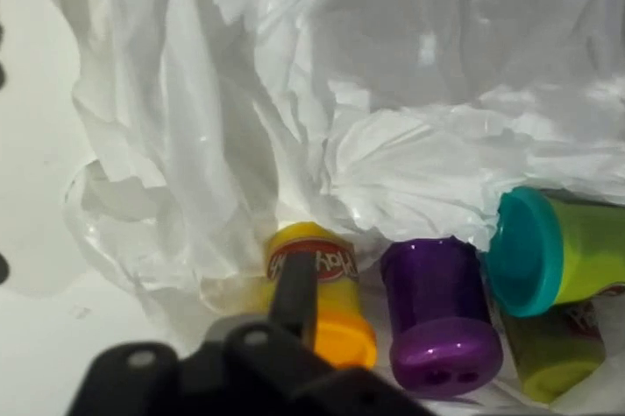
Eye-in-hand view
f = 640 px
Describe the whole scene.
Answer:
Several small, colourful tubs lie on and beside crumpled white plastic on a pale surface. They include a yellow one with an orange lid, a purple one and a yellow-green one with a teal lid. Part of a black gripper shows at the bottom, in front of the yellow tub.
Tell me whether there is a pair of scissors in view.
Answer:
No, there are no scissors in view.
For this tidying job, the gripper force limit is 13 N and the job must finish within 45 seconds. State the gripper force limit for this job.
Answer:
The gripper force limit is 13 N.
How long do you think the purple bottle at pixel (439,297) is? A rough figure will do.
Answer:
7 cm or so.
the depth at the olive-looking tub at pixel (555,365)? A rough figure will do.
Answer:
That's 26 cm.
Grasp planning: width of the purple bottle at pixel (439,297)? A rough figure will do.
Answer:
It measures about 4 cm.
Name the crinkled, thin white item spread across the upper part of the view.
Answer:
A white plastic bag
